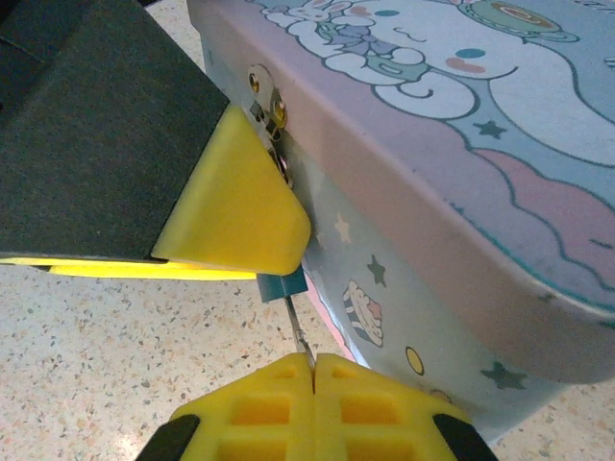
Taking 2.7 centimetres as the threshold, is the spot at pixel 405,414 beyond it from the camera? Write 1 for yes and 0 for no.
1
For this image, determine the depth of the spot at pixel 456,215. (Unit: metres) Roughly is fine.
0.06 metres
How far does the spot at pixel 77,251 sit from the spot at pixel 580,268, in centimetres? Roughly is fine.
8 centimetres
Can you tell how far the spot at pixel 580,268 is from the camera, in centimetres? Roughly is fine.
5 centimetres
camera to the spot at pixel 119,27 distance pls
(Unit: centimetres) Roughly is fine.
7 centimetres
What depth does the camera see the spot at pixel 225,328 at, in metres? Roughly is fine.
0.18 metres
